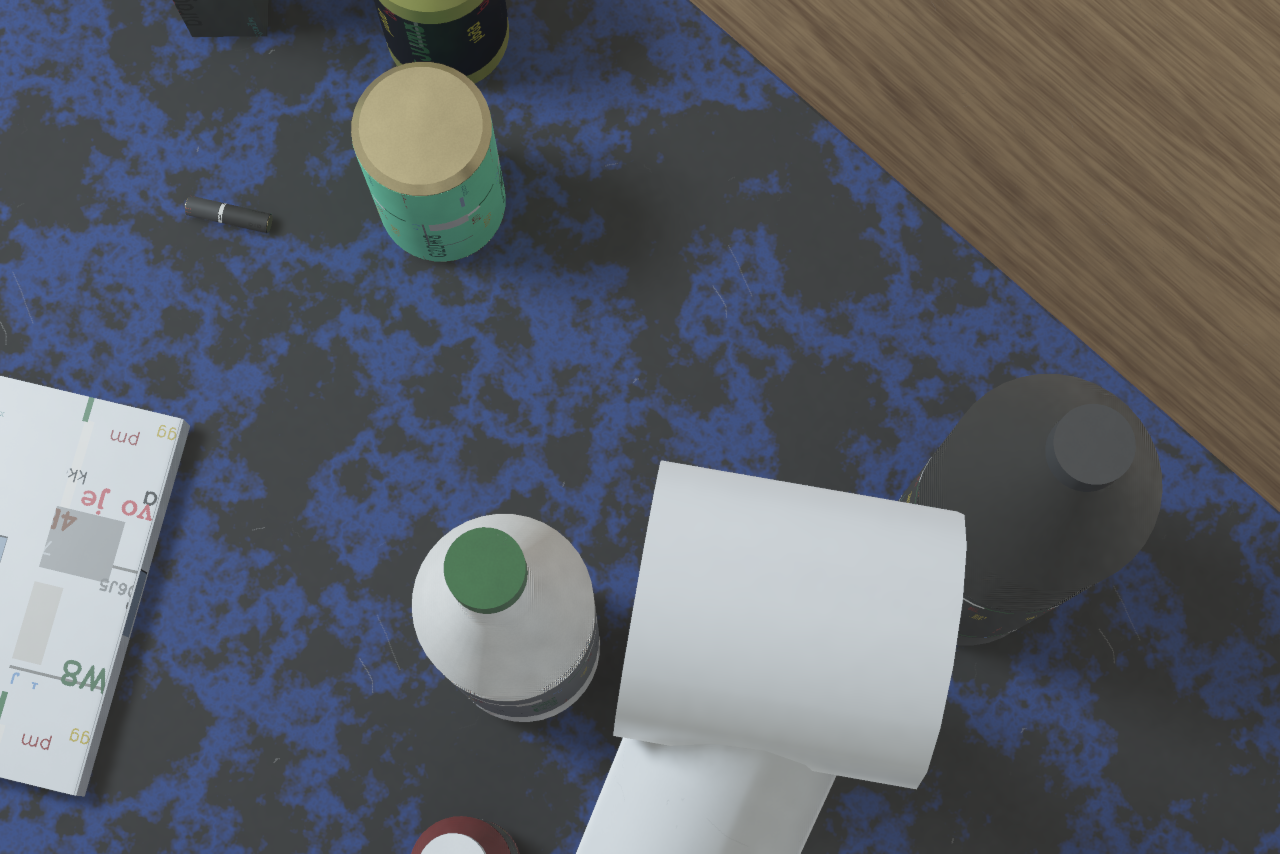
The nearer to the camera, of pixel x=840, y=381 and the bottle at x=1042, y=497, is the bottle at x=1042, y=497.
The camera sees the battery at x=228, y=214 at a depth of 110.4 centimetres.
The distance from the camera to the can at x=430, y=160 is 99.4 centimetres.
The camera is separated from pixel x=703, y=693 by 45.7 centimetres.
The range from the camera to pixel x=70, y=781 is 104.0 centimetres.
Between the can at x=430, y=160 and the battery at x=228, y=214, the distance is 16.0 centimetres.
